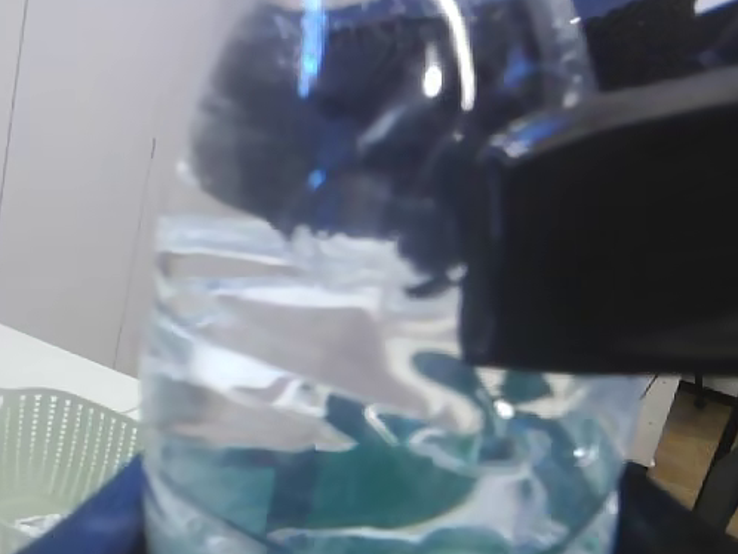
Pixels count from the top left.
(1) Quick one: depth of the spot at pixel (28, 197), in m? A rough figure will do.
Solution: 1.34
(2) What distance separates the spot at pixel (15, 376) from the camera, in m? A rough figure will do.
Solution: 0.82
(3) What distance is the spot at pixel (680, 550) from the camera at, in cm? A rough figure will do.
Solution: 8
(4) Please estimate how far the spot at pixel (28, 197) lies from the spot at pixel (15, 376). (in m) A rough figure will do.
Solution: 0.62
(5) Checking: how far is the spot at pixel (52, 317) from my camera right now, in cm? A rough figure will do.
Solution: 149
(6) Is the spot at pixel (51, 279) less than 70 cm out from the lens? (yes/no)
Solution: no
